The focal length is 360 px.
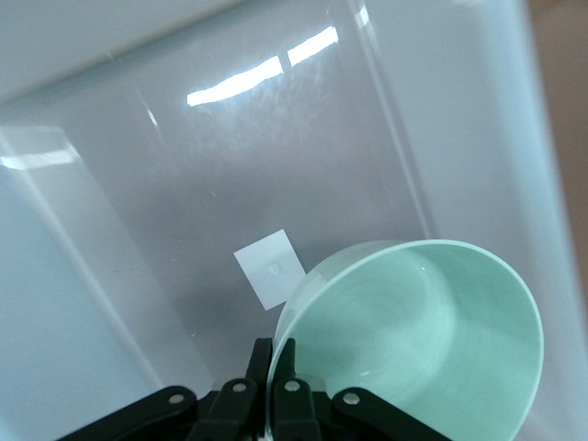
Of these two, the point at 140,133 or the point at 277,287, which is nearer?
the point at 140,133

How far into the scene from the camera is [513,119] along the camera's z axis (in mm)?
225

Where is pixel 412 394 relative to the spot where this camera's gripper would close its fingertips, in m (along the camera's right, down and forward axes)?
(0.069, 0.025, 0.017)

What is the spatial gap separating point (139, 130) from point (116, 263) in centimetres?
8.2

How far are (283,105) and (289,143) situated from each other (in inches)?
0.88

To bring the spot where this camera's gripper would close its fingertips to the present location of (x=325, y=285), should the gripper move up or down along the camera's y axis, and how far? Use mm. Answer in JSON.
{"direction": "up", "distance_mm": 39}

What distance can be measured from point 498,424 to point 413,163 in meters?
0.144

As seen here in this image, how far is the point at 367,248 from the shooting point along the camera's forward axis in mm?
148

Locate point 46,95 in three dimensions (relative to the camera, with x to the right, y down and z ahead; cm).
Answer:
(-13.7, -7.1, 19.2)

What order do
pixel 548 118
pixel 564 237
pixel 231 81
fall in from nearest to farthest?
pixel 231 81 → pixel 548 118 → pixel 564 237

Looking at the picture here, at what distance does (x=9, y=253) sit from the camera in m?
0.210

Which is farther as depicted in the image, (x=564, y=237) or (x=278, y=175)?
(x=564, y=237)

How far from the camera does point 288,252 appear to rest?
22.7cm

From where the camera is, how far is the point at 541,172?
0.236 metres

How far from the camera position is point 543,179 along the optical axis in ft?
0.779

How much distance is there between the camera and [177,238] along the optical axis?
0.219m

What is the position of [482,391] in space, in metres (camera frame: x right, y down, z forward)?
(0.086, 0.078, 0.163)

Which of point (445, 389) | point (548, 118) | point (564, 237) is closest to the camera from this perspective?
point (445, 389)

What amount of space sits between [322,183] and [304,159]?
0.061 feet

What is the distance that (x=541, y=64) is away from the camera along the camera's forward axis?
0.219m

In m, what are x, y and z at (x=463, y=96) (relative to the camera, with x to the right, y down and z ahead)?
(0.103, -0.079, 0.218)

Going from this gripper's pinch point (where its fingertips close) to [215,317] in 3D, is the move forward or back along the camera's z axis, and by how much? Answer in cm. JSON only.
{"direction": "forward", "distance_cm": 7.0}

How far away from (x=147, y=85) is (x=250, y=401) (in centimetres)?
17.2

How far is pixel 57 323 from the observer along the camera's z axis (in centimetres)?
22.3

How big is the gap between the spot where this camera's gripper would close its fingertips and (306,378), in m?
0.024

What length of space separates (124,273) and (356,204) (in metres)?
0.152

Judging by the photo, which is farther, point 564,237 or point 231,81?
point 564,237
